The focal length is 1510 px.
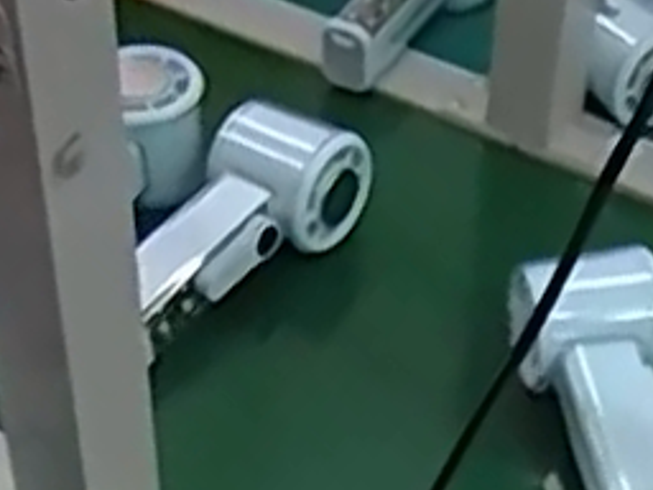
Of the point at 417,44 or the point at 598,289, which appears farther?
the point at 417,44

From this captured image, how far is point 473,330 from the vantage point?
2.783 ft

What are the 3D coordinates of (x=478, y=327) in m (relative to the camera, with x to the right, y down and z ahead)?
(0.085, 0.047, 0.847)

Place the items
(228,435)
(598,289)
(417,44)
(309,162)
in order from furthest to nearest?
(417,44) > (228,435) > (309,162) > (598,289)

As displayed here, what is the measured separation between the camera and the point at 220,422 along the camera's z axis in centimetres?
77.2

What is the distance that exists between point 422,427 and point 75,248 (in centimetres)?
40.9

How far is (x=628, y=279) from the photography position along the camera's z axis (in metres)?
0.636

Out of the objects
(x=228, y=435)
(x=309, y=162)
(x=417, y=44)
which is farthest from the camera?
(x=417, y=44)

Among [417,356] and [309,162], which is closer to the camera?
[309,162]

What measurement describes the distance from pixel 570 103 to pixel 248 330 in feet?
0.690

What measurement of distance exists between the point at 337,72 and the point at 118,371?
347 mm

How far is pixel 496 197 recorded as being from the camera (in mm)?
829

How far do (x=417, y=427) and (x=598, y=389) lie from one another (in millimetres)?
250

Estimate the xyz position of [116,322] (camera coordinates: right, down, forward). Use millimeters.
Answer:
(-71, 27, 517)

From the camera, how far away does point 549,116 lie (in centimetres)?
79.5

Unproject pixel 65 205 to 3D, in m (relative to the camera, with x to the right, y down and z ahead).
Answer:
(-0.079, -0.012, 0.469)

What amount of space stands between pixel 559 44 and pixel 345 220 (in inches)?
5.88

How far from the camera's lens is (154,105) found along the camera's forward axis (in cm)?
73.4

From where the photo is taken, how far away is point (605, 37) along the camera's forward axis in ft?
2.550

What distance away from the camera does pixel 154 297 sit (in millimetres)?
673

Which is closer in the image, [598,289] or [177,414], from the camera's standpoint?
[598,289]

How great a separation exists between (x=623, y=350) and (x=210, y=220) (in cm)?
20.1

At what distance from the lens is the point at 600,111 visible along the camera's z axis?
79.2cm
